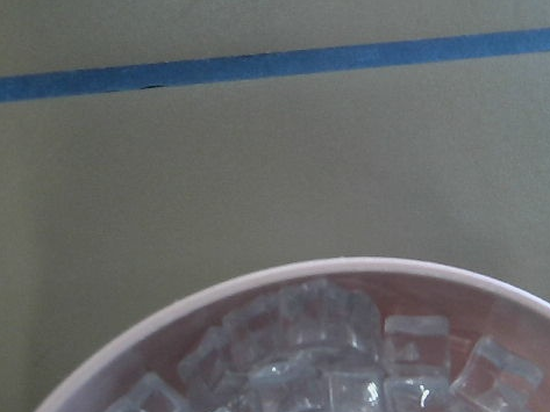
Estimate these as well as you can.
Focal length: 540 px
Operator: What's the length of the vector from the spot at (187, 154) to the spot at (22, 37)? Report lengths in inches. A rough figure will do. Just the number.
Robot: 3
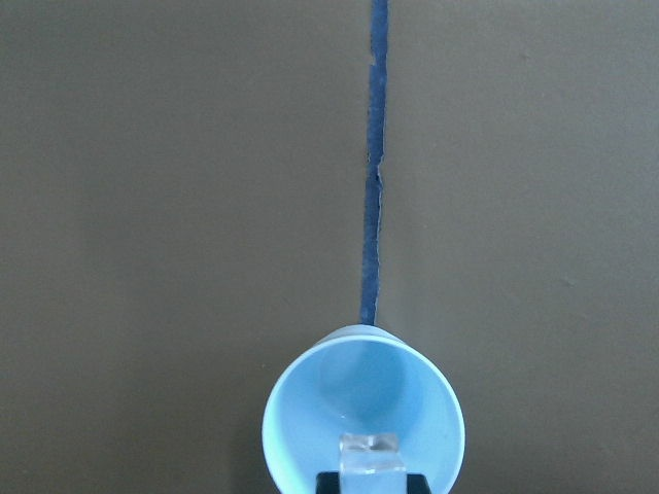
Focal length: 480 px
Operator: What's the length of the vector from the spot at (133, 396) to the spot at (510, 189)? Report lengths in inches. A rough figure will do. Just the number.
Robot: 9
